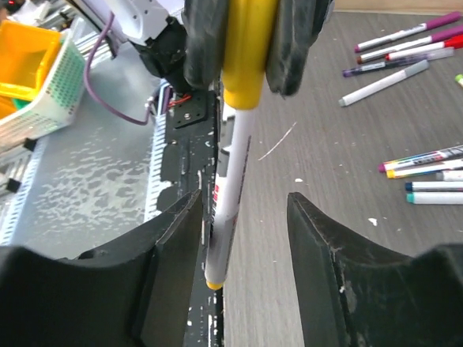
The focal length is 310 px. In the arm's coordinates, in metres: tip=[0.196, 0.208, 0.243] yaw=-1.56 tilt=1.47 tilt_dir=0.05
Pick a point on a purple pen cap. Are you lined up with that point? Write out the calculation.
Purple pen cap: at (452, 16)
Going straight down, the gripper lands at: (327, 290)
Gap right in the image ~ 0.222 m
Gap up in the image ~ 0.332 m
Image right, in the arm's axes = (cos(yaw), sin(yaw)) = (cos(-1.56), sin(-1.56)) = (0.011, -1.000)
Image up, in the arm's axes = (-sin(yaw), cos(yaw)) = (1.000, 0.011)
Move = gap right * image right + gap up * image up = 0.222 * (0.011, -1.000) + 0.332 * (1.000, 0.011) = (0.334, -0.218) m
Goal = tip + move = (0.196, 0.208) + (0.334, -0.218) = (0.530, -0.010) m
Length of the move = sqrt(0.334**2 + (-0.218)**2) = 0.399 m
Lined up (within 0.02 m)? 0.399 >= 0.02, so no
